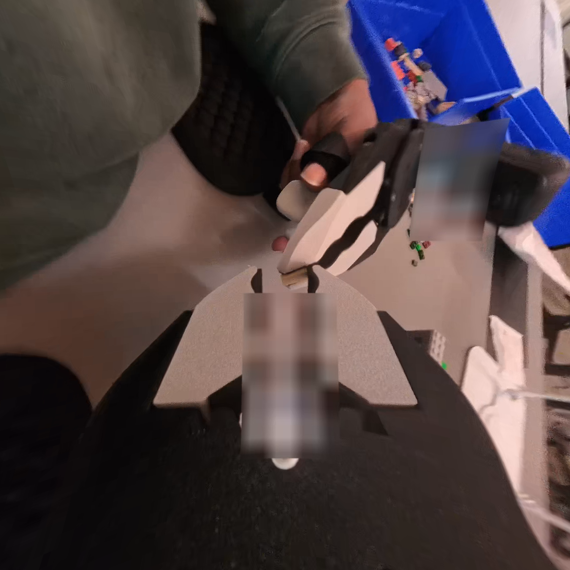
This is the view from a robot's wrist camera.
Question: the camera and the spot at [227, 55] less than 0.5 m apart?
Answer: yes

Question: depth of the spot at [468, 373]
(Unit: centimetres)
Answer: 35.8

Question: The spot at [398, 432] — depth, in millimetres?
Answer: 56

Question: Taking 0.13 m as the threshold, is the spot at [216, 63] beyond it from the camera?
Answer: yes

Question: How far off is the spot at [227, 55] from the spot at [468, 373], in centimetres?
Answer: 51.3

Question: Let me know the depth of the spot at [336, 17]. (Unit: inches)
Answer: 7.8

